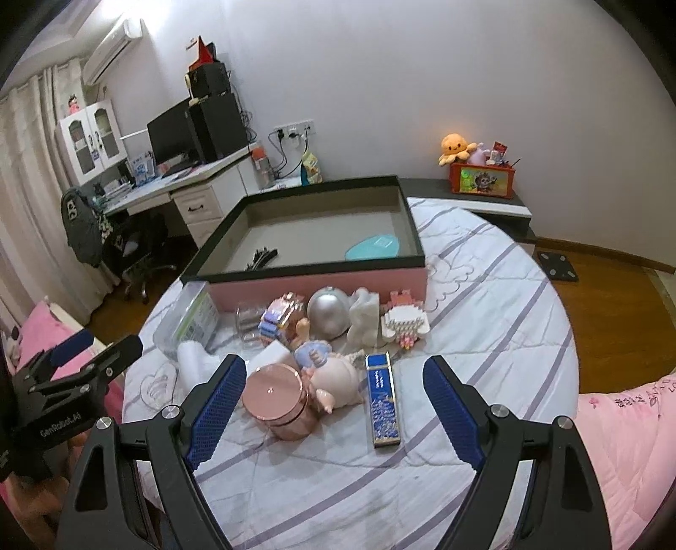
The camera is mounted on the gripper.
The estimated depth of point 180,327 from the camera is 221 mm.
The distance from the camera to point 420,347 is 223 mm.
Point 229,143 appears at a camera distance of 1202 mm.
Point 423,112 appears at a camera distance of 1062 mm.
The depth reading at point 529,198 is 1155 mm.
